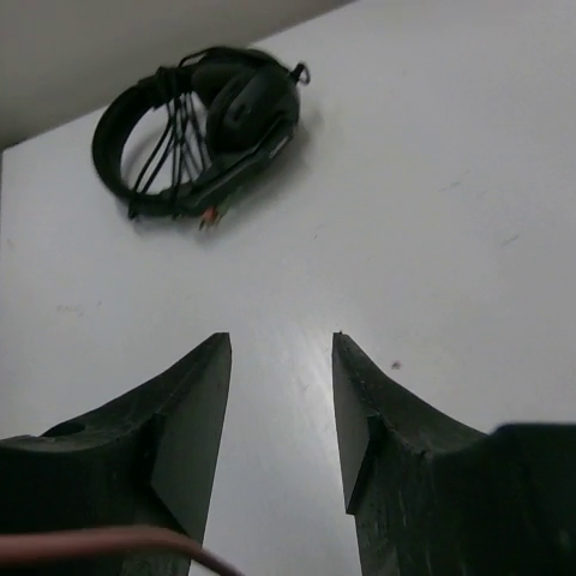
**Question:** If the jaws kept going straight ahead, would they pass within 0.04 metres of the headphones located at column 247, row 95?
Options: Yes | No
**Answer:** No

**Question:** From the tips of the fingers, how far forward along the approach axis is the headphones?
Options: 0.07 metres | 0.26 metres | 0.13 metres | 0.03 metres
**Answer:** 0.26 metres

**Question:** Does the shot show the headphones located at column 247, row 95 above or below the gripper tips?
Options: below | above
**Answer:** above

